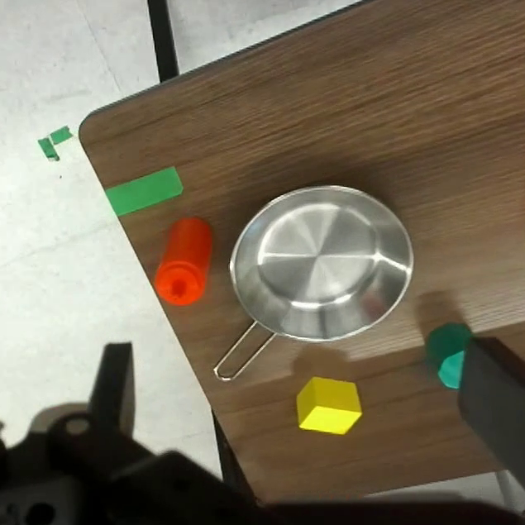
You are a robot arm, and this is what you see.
Q1. Is the red-orange bottle at <185, 258> more than 1.4 centimetres in width? Reply YES or NO.
A1. YES.

Q2. Which one is more distant from the lens: the pan at <321, 264> or the table at <456, 108>? Answer in a sentence.
A2. The pan is more distant.

